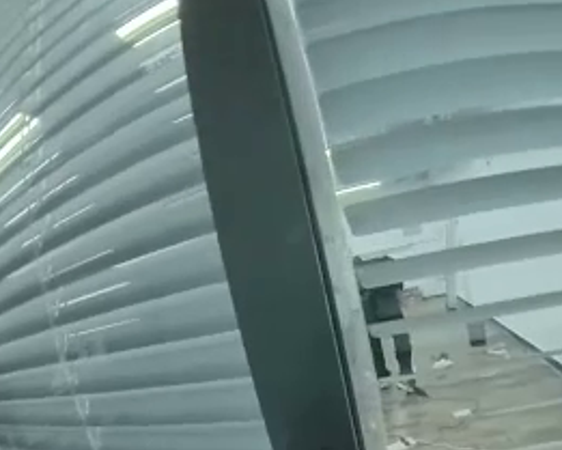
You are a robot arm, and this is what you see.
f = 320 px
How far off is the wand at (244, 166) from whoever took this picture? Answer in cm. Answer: 11.5 centimetres
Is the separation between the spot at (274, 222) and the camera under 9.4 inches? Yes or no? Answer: yes
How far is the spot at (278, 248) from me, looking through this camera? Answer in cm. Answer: 10.7 centimetres
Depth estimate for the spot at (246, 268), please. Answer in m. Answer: 0.108 metres
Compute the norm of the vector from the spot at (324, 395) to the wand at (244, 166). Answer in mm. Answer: 82 millimetres
